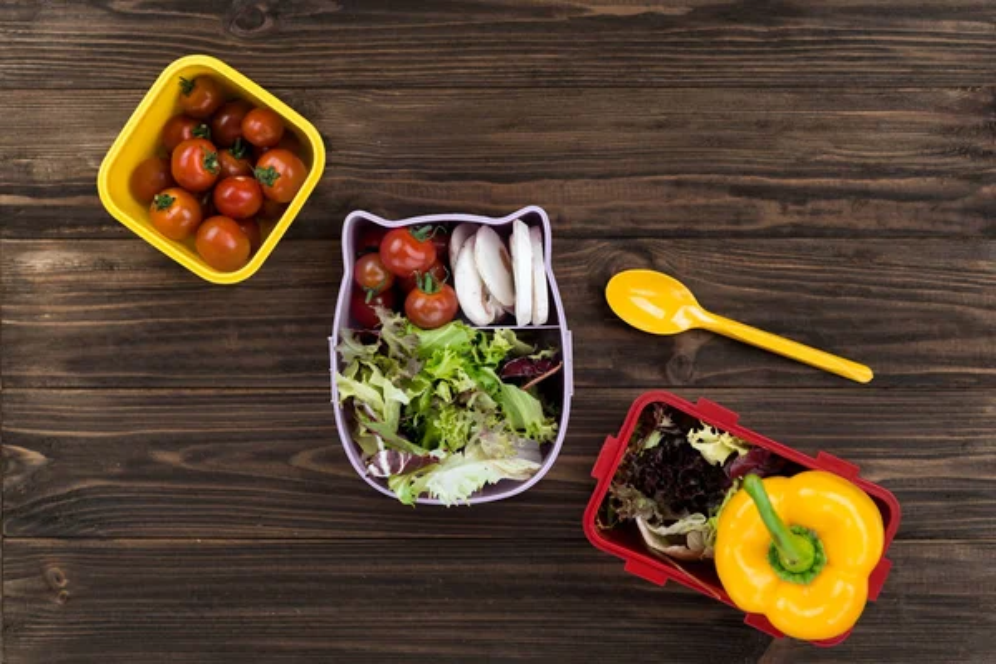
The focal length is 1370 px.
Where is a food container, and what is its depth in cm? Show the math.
Pixel: (704, 571)
Edge pixels: (595, 488), (893, 532)
Span in the image = √((893 − 595)² + (532 − 488)²) = 301 px
Actual span ≈ 16.0 cm
Distance = focal length × actual span / span in the image = 1370 × 16.0 / 301 = 72.8 cm
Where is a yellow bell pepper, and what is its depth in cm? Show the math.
Pixel: (799, 551)
Edge pixels: (741, 490), (860, 615)
Span in the image = √((860 − 741)² + (615 − 490)²) = 173 px
Actual span ≈ 8.7 cm
Distance = focal length × actual span / span in the image = 1370 × 8.7 / 173 = 68.9 cm
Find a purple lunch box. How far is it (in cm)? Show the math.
Pixel: (535, 332)
Edge pixels: (369, 213), (532, 485)
Span in the image = √((532 − 369)² + (485 − 213)²) = 317 px
Actual span ≈ 17.5 cm
Distance = focal length × actual span / span in the image = 1370 × 17.5 / 317 = 75.6 cm
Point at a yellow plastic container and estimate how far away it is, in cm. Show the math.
Pixel: (148, 146)
Edge pixels: (97, 183), (321, 136)
Span in the image = √((321 − 97)² + (183 − 136)²) = 229 px
Actual span ≈ 12.6 cm
Distance = focal length × actual span / span in the image = 1370 × 12.6 / 229 = 75.4 cm
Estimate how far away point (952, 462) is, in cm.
79.5
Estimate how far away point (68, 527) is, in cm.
80.2
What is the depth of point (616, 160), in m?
0.789
